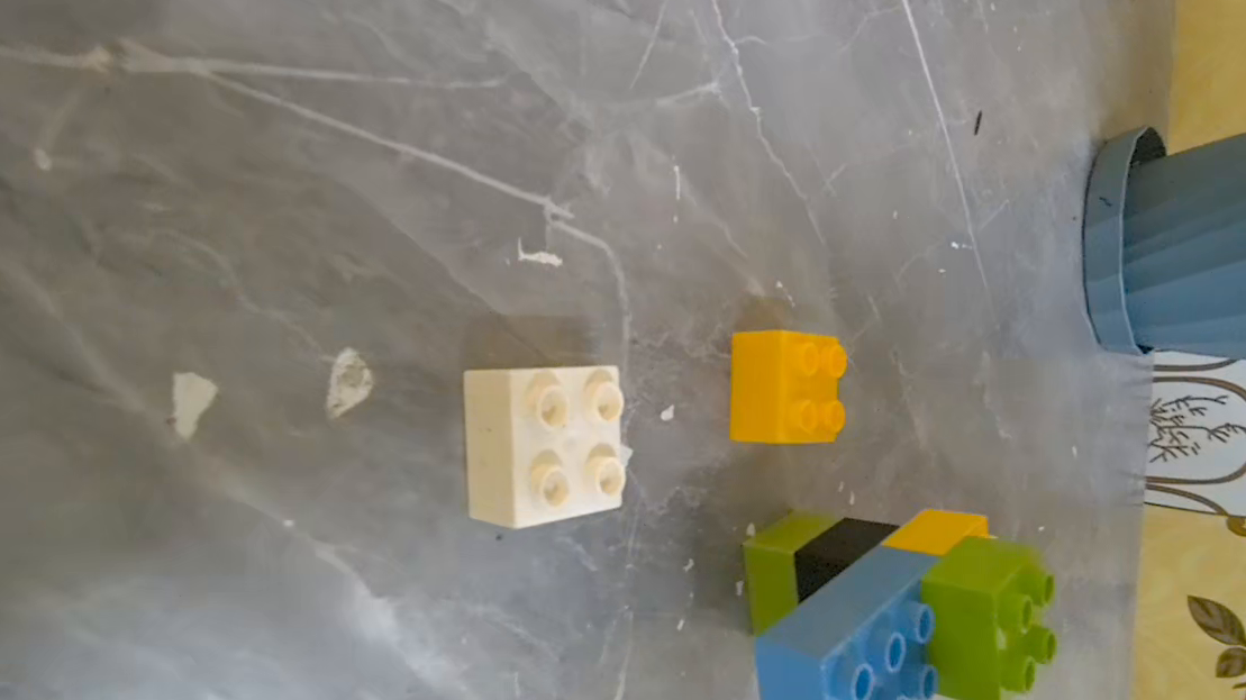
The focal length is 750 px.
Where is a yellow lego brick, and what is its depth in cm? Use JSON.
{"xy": [788, 365], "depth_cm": 22.2}
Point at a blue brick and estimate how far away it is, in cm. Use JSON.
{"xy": [840, 661], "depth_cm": 17.6}
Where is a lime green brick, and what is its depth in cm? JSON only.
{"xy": [990, 585], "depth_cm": 18.9}
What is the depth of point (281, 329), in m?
0.143
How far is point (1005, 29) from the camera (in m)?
0.366
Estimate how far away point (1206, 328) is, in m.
0.437
